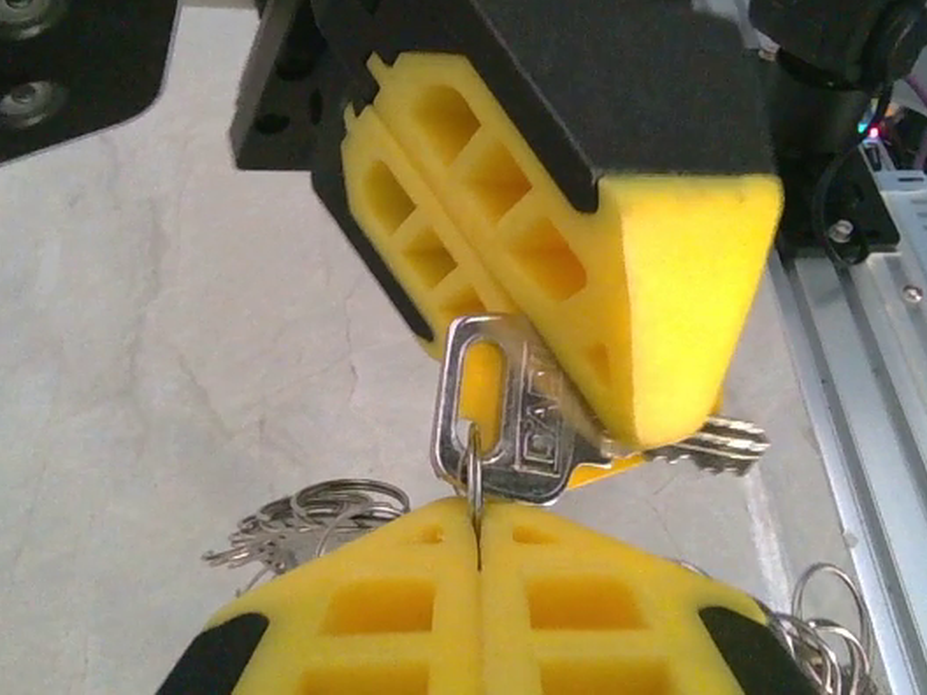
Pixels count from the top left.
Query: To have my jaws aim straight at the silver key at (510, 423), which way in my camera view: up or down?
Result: up
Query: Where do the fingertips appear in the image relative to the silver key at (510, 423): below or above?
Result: below
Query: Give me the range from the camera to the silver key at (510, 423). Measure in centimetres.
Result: roughly 9.3 cm
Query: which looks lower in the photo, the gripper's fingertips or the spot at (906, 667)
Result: the spot at (906, 667)
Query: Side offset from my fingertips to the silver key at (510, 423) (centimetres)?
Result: right by 0.4 cm
